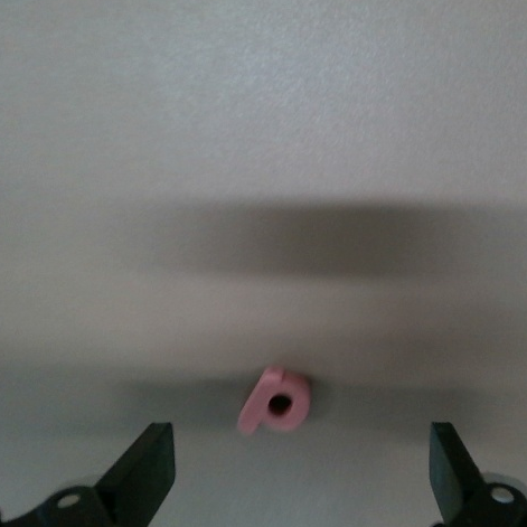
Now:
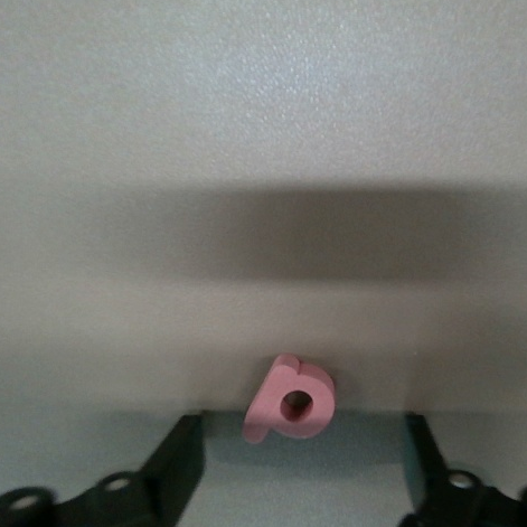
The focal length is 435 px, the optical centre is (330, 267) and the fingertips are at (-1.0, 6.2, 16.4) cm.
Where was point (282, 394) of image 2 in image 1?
[269, 396]
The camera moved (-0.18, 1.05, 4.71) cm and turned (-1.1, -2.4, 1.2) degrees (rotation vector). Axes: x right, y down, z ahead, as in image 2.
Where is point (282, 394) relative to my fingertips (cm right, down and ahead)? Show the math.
In image 1: (269, 396)
Lens distortion: small
Without the rotation = (269, 396) rotated by (1.1, 2.4, -1.2) degrees = (290, 387)
Shift in x = 290 - 282 = 8 px, too small to triangulate
Depth by eye ≈ 13.6 cm
Right of the camera = (x - centre x) · depth / focal length = (282 - 330) · 13.6 / 435 = -1.5 cm
Down from the camera = (y - centre y) · depth / focal length = (394 - 267) · 13.6 / 435 = 4.0 cm
From the fingertips = (right, down, depth) - fingertips = (-1.5, 4.0, 13.6) - (-1.0, 6.2, 16.4) = (-0.5, -2.2, -2.8) cm
Between the fingers? no
